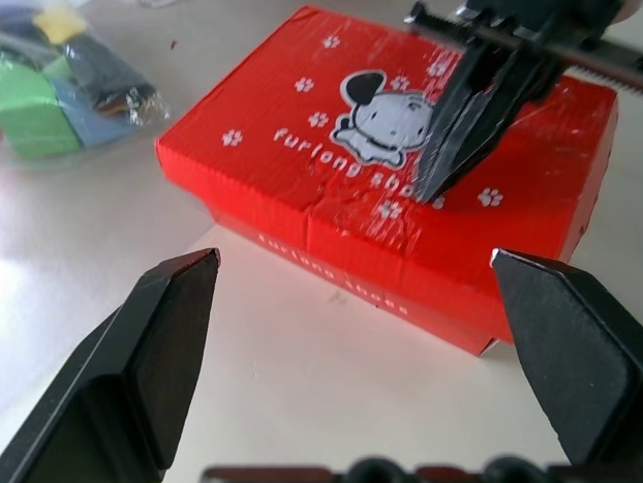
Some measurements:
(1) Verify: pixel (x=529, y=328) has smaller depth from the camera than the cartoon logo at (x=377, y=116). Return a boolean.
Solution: true
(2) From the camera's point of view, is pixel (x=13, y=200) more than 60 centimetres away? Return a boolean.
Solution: false
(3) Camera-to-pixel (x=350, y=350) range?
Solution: 23.6 centimetres
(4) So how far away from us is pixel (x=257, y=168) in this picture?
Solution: 21.6 centimetres
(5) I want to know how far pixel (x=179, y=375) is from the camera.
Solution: 7.5 centimetres
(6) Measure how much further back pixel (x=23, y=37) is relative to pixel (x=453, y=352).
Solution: 11.8 centimetres
